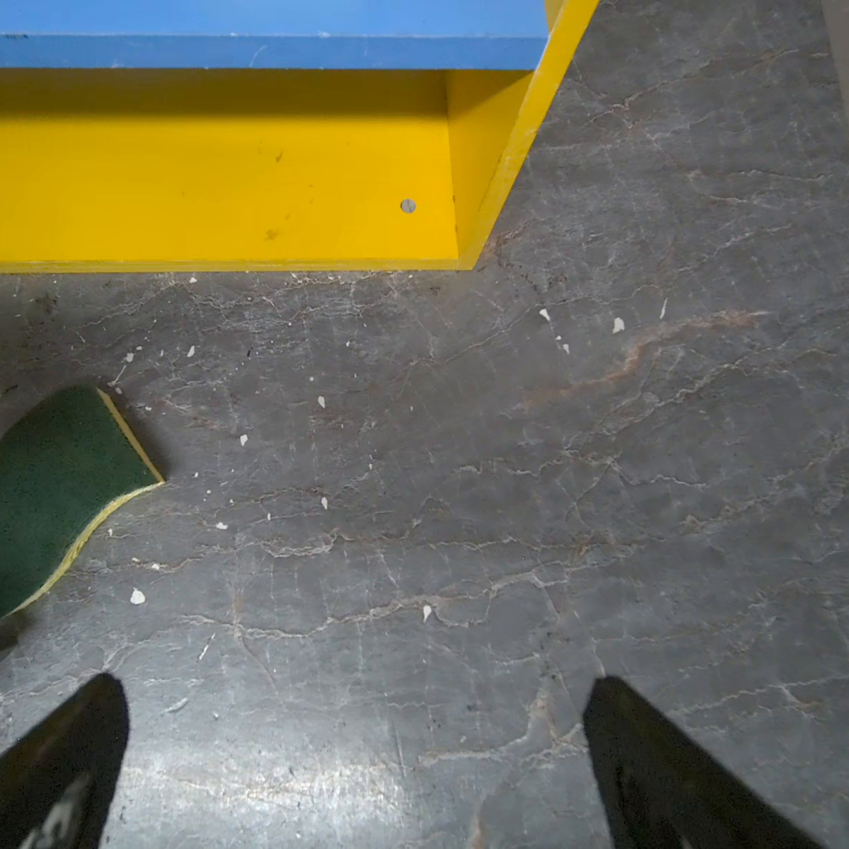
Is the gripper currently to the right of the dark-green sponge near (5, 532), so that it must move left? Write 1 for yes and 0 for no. 1
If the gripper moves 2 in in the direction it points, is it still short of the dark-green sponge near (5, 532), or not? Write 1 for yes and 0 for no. 1
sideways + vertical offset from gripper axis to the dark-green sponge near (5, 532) 7.6 in left, 2.8 in down
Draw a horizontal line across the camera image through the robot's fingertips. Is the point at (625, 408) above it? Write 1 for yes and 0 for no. 1
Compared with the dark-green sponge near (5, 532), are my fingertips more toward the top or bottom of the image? bottom
